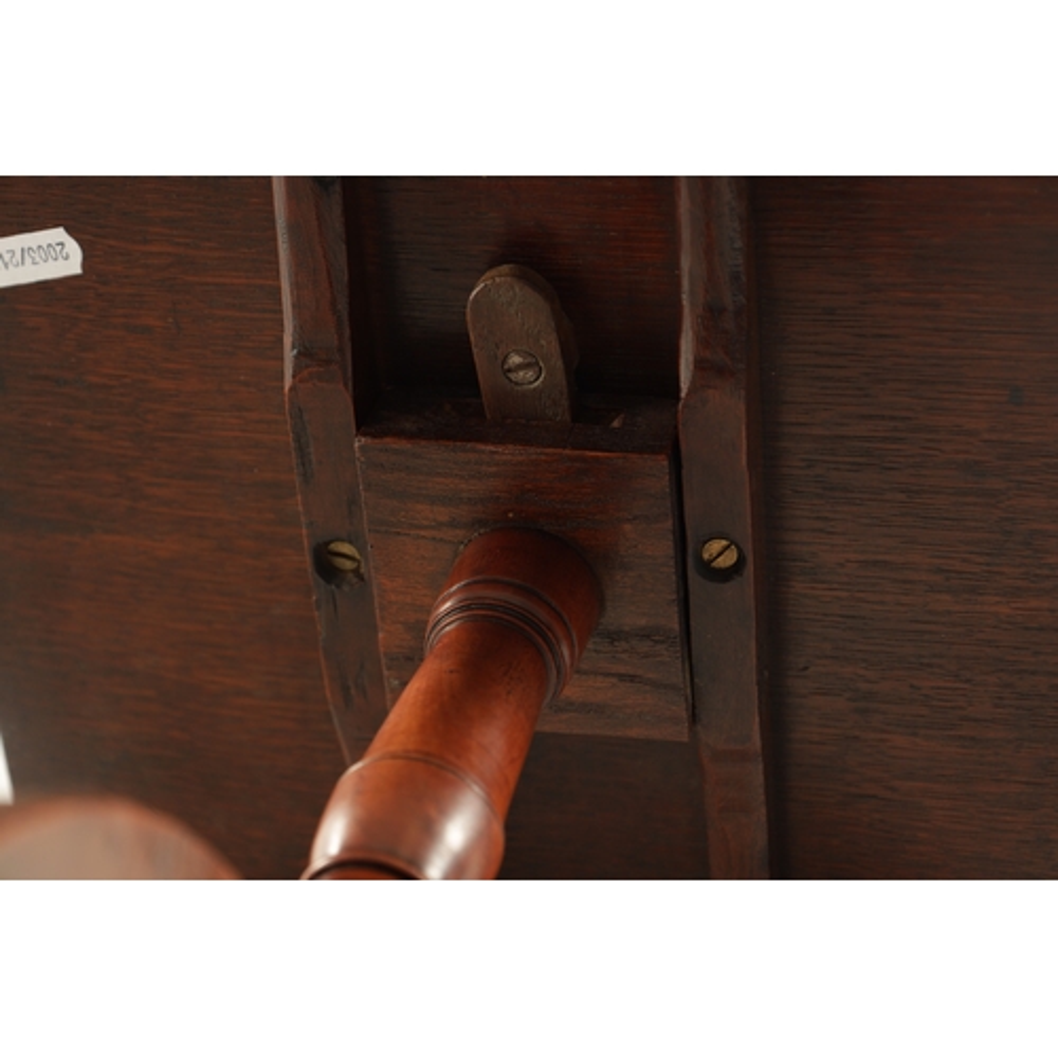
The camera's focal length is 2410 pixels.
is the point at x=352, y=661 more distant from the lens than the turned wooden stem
yes
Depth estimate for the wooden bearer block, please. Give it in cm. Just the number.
66.8
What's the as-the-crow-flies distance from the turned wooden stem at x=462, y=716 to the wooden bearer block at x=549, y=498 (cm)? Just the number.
8.7
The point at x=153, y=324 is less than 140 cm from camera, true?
yes
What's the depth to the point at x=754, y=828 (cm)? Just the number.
74.2
